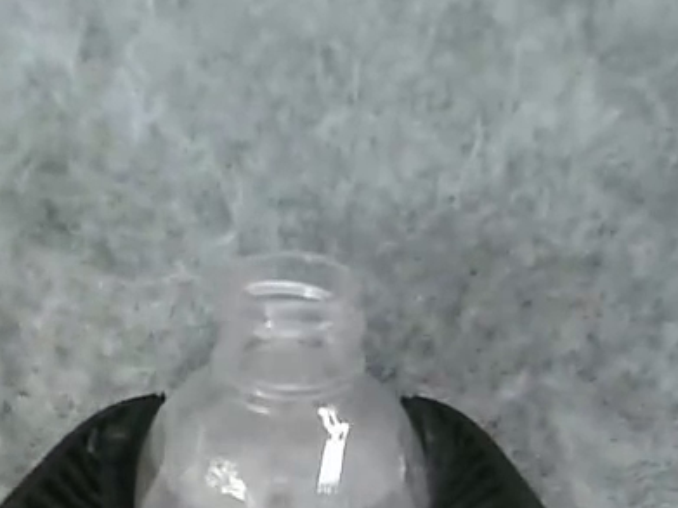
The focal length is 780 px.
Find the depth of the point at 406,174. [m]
Around 0.120 metres.

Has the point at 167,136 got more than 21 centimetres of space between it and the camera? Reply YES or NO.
NO.

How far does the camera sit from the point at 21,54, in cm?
Around 11.1 centimetres.

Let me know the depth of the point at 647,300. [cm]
Around 13.1 centimetres.

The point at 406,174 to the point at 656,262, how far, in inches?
Around 1.7 inches.

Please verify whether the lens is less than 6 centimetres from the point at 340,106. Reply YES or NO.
NO.

